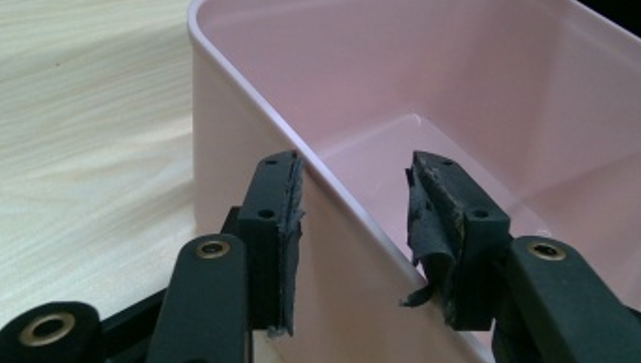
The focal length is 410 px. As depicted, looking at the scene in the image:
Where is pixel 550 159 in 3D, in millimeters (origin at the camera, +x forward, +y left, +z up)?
(269, -154, 14)

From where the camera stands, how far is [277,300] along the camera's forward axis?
0.078 meters

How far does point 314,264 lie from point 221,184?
7.1 cm

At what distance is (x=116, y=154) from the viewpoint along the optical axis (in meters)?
0.243

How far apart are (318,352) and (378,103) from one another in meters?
0.182

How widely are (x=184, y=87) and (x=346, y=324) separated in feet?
0.751

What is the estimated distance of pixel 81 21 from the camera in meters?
0.309

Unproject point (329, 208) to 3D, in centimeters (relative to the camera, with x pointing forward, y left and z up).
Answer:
(10.2, -0.2, -0.7)

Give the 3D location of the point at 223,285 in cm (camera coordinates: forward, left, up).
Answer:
(6.2, 1.5, -1.6)

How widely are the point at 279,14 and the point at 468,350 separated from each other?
16.3cm

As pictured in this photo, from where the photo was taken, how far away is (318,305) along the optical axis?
14.0cm

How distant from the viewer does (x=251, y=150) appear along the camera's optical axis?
0.140 m

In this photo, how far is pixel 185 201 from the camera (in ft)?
0.771

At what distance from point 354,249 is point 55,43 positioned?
0.974 feet

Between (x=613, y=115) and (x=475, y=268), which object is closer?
(x=475, y=268)

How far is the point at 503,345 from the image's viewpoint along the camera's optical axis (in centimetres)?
7.1

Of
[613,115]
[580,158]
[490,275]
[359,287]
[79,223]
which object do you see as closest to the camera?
[490,275]

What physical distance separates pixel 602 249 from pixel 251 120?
0.802 feet

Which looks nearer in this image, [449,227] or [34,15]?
[449,227]

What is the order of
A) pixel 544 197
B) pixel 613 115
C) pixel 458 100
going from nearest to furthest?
1. pixel 613 115
2. pixel 544 197
3. pixel 458 100

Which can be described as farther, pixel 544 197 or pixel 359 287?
pixel 544 197

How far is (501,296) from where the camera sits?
0.074m

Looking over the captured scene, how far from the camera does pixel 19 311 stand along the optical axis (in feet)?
0.593
